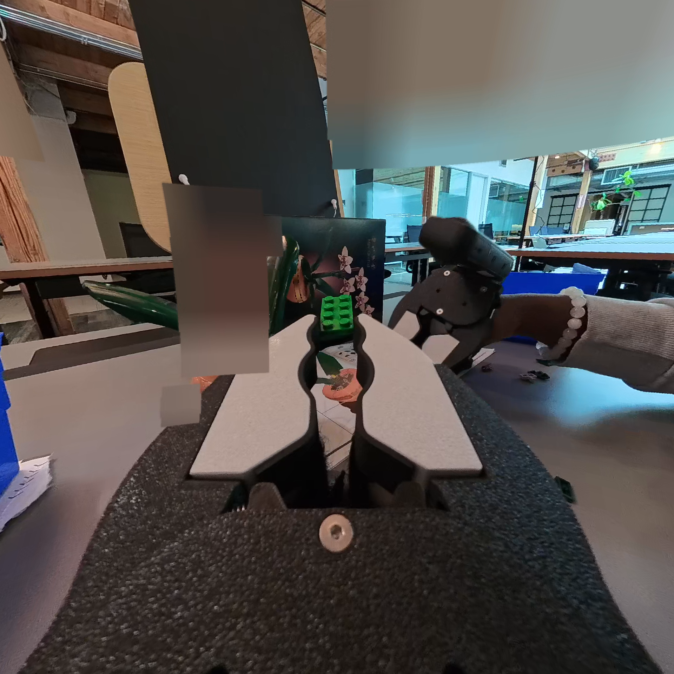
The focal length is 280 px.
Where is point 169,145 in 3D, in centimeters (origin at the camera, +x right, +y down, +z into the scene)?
(-21.9, -25.0, 37.0)

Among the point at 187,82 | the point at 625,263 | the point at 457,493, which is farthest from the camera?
the point at 625,263

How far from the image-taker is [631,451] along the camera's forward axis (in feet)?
0.719

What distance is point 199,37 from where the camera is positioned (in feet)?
1.285

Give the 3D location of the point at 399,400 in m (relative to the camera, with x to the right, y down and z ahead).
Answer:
(0.018, 0.018, 0.081)

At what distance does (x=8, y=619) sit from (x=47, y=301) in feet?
8.637

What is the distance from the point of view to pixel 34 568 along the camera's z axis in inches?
5.81

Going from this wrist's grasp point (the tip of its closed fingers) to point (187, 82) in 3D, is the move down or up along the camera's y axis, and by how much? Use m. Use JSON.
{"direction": "up", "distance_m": 0.335}

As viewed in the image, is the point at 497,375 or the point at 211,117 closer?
the point at 497,375

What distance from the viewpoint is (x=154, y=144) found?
0.361m

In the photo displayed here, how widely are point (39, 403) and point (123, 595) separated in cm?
38.8

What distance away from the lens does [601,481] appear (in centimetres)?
19.3

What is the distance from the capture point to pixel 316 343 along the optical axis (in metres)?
0.115

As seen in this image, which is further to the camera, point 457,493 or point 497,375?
point 497,375

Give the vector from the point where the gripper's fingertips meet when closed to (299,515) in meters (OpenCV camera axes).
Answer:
(-0.007, 0.042, -0.091)

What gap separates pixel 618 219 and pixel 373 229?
6.940 m

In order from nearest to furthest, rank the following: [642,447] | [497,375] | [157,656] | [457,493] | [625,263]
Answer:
[157,656] < [457,493] < [642,447] < [497,375] < [625,263]

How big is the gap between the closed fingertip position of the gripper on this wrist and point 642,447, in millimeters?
272

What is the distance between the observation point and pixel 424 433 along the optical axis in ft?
0.234

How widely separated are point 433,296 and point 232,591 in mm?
276

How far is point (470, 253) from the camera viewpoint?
212 millimetres

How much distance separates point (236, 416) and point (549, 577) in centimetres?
7.2

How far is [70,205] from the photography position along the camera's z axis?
4025mm

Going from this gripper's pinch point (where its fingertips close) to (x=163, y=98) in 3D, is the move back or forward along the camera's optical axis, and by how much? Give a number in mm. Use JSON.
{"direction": "forward", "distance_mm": 221}

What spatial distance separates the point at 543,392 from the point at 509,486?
30.8cm

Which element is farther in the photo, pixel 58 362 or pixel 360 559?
pixel 58 362

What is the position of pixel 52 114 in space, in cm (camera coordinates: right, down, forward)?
(-394.5, -308.4, 392.1)
